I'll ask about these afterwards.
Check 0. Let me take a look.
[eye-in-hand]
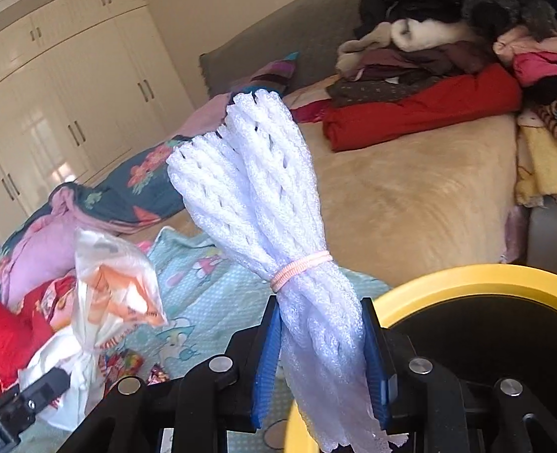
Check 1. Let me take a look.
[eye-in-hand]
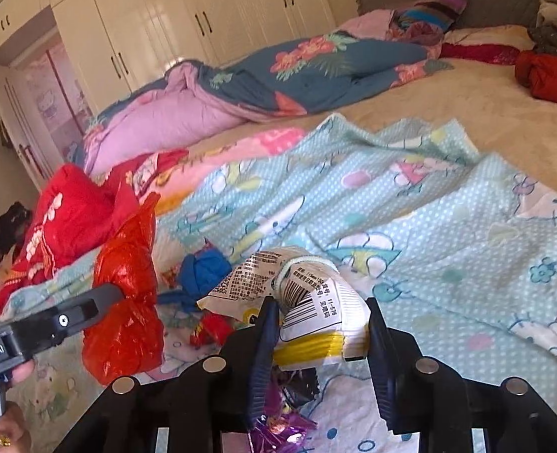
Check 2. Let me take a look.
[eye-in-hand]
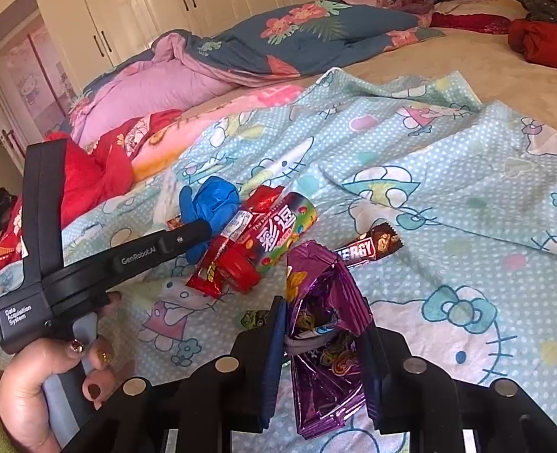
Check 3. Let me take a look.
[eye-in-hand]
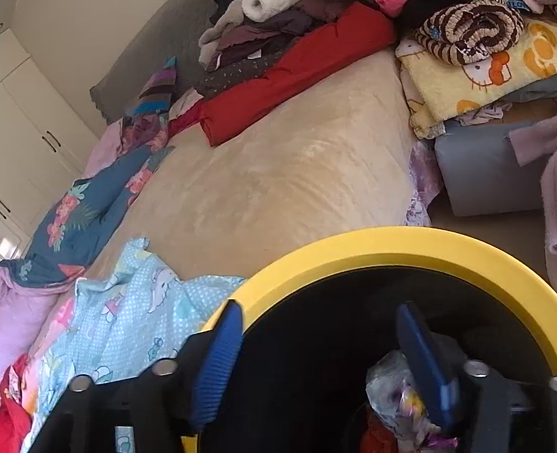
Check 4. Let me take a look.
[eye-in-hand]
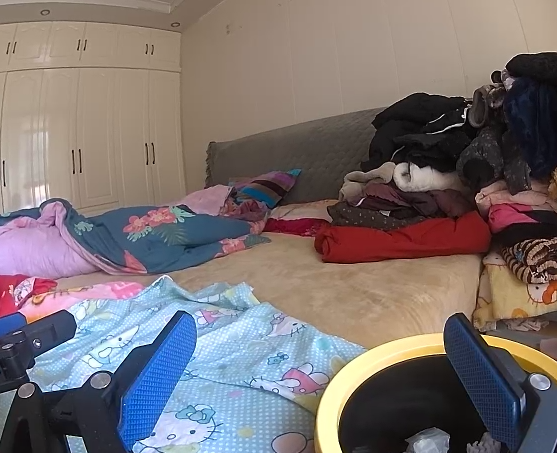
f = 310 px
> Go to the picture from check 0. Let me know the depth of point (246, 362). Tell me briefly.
Close to 3.2 inches.
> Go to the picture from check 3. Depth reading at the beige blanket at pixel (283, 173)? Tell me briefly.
Approximately 16.2 inches.
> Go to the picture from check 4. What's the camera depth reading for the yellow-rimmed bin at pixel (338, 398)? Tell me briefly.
About 9.8 inches from the camera.
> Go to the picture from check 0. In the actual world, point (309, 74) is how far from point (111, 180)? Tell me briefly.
Roughly 43.4 inches.
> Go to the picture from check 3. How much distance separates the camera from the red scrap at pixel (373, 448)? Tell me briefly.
Maybe 10.9 inches.
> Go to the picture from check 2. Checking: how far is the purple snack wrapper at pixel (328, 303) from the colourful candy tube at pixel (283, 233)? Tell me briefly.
Straight line: 5.5 inches.
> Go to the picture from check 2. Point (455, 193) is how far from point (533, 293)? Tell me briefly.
Around 4.5 inches.
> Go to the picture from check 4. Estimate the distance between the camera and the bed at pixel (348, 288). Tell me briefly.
About 25.8 inches.
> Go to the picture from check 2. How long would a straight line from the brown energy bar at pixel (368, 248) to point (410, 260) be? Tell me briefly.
approx 1.2 inches
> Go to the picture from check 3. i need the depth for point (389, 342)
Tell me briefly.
Point (389, 342) sits about 9.9 inches away.
